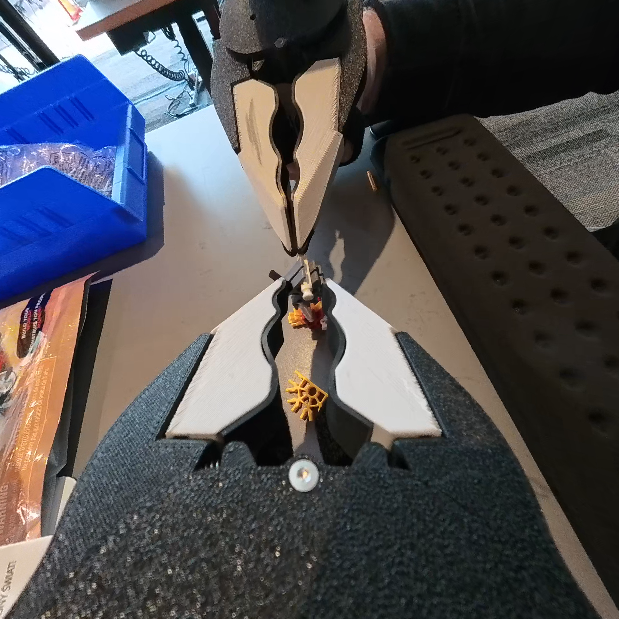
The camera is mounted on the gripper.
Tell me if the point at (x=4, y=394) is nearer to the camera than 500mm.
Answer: Yes.
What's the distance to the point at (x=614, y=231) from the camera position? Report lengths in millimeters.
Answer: 198
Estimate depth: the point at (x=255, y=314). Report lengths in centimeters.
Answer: 10.4
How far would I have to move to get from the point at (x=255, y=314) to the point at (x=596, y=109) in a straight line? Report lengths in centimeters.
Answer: 177.8
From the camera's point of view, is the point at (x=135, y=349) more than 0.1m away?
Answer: Yes.
